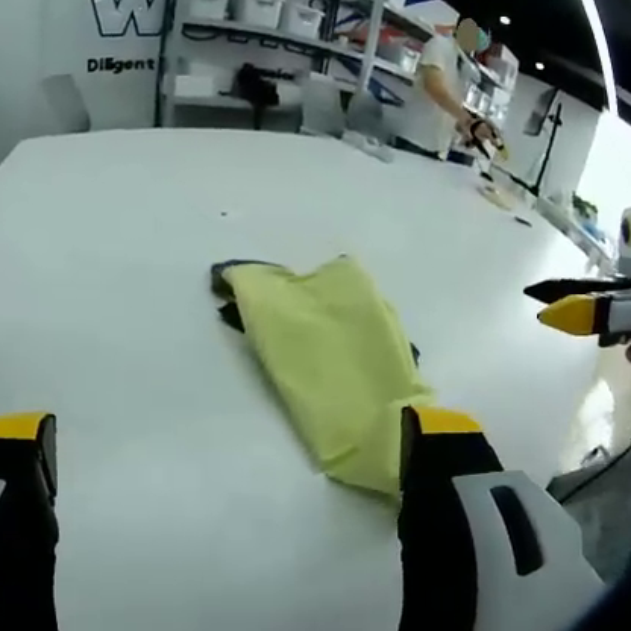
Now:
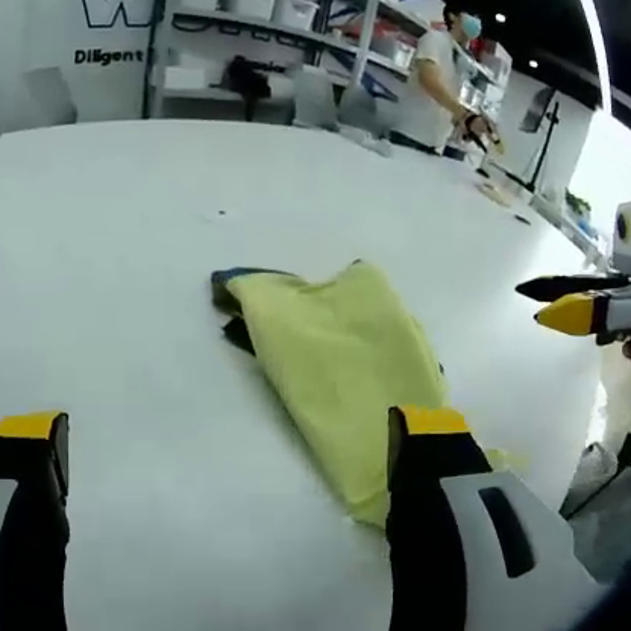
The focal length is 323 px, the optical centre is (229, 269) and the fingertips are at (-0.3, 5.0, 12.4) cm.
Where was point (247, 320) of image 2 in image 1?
[239, 304]
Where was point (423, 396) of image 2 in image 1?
[395, 375]
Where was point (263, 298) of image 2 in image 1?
[253, 285]
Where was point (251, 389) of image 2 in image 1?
[242, 365]
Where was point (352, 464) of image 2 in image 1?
[328, 427]
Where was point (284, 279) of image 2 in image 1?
[272, 270]
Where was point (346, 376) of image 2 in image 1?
[324, 354]
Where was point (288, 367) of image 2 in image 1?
[274, 346]
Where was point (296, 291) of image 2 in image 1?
[284, 281]
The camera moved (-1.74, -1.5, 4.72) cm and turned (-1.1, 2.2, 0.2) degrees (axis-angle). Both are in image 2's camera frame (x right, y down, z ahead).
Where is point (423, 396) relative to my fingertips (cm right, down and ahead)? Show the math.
Match in image 1: (395, 375)
Lens distortion: too large to triangulate
Estimated depth ≈ 20.7 cm
Right of the camera ≈ 15.4 cm
Down from the camera ≈ 10.0 cm
From the fingertips = (right, down, depth) − fingertips = (15.4, 10.0, 20.7) − (-0.3, 5.0, 12.4) = (15.7, 5.0, 8.3) cm
Between the fingers? no
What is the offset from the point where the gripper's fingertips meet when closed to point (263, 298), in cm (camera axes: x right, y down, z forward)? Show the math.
Match in image 1: (253, 285)
Lens distortion: small
With the camera's turn undone = (253, 285) rotated by (1.1, -2.2, -0.2) degrees = (241, 279)
Disparity in x = 241 − 263 = -22 px
Pixels from centre = 241 − 229 = 12 px
Depth = (focal length × move right − pixels from centre × move ahead) / disparity = (323 × (-1.74) − 12 × 4.72) / (-22) = (-562.02 − 56.64) / (-22) = -618.66 / (-22) = 28.1 cm
Right of the camera = (x − centre x) × depth / focal length = (263 − 229) × 28.1 / 323 = 3.0 cm
Down from the camera = (y − centre y) × depth / focal length = (298 − 269) × 28.1 / 323 = 2.5 cm
From the fingertips = (right, down, depth) − fingertips = (3.0, 2.5, 28.1) − (-0.3, 5.0, 12.4) = (3.3, -2.5, 15.7) cm
Between the fingers? no
